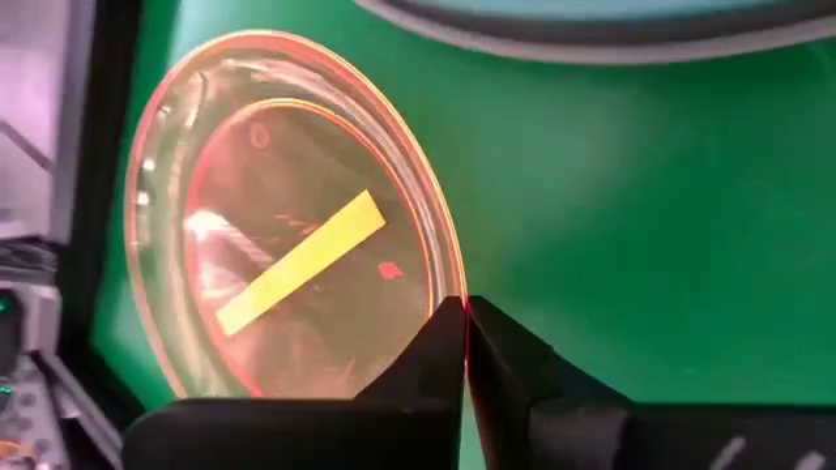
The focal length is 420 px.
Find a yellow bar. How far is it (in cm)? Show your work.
Location: (355, 222)
Endpoints: (289, 252), (309, 278)
Span in pixels = √((309 − 289)² + (278 − 252)²) = 33 px
Physical span ≈ 1.2 cm
Distance from the camera = focal length × physical span / span in pixels = 420 × 1.2 / 33 = 15.3 cm
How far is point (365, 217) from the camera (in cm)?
14.0
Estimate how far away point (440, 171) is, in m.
0.131
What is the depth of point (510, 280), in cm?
12.7
